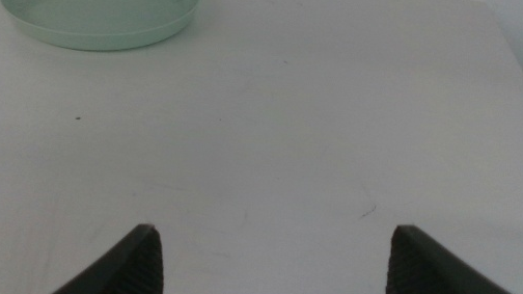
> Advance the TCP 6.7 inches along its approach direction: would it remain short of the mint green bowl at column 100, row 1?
yes
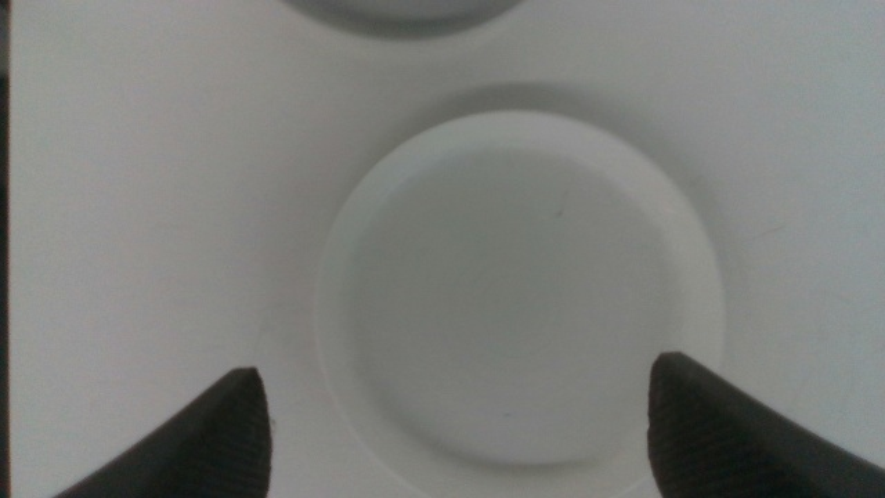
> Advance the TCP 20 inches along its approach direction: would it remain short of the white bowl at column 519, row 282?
no
